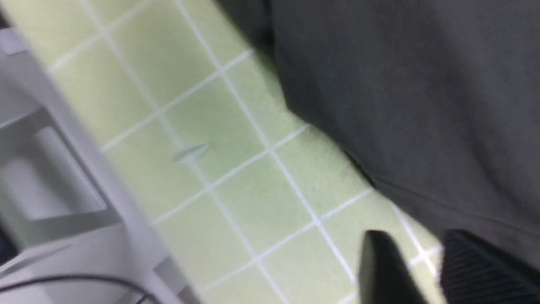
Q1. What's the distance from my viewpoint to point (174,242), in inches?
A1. 8.3 inches

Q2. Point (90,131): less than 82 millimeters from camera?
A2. no

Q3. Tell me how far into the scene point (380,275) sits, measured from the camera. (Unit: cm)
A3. 8.8 centimeters

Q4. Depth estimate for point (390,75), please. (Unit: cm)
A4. 19.0 centimeters

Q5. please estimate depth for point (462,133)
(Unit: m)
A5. 0.195 meters

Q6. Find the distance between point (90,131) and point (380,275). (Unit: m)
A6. 0.169 meters

